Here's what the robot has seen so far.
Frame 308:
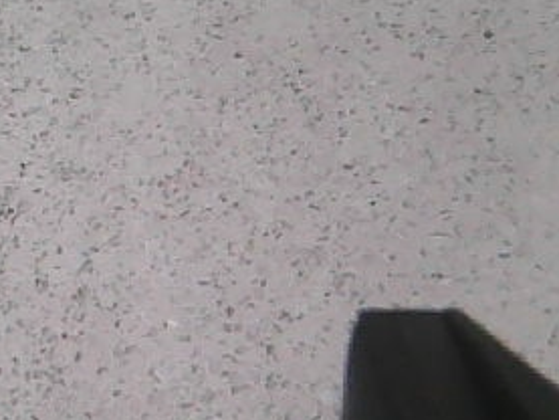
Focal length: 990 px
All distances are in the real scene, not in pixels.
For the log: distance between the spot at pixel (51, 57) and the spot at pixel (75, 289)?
Roughly 84 mm
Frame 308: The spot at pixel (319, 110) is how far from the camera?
Roughly 317 mm
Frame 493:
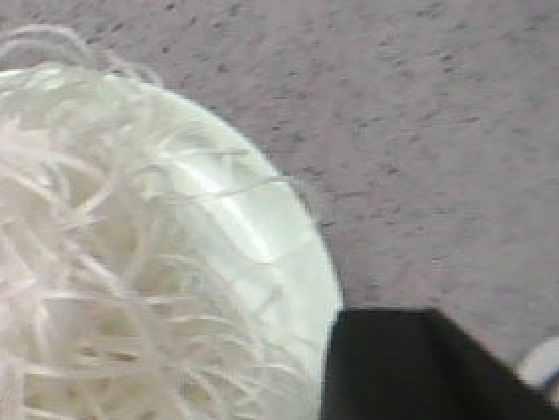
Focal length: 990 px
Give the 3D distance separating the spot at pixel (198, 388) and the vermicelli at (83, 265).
Roughly 53 mm
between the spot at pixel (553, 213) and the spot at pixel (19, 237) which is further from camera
The spot at pixel (553, 213)
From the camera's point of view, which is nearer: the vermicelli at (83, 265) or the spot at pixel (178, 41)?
The vermicelli at (83, 265)
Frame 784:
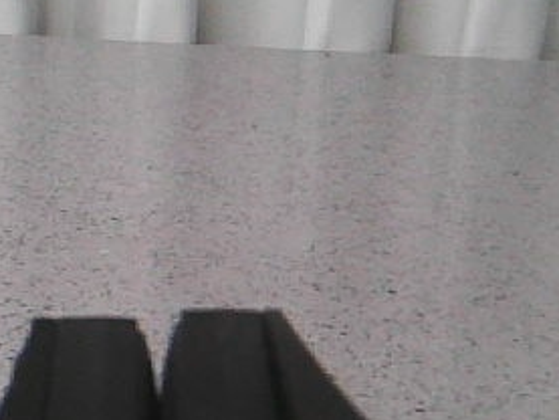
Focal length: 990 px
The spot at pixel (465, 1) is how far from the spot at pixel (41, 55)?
Roughly 343 mm
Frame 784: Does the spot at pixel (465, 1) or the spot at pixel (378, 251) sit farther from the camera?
The spot at pixel (465, 1)
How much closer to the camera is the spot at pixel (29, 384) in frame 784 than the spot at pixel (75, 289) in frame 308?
179 mm
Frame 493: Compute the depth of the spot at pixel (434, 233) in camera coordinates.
Roughly 344 mm
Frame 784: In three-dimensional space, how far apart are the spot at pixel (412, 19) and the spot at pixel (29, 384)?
Roughly 758 mm
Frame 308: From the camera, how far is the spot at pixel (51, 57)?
Roughly 315 mm
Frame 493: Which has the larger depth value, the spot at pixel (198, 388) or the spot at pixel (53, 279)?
The spot at pixel (198, 388)
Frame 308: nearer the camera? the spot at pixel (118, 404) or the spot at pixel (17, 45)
The spot at pixel (118, 404)
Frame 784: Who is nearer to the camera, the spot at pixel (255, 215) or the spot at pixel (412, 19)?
The spot at pixel (255, 215)
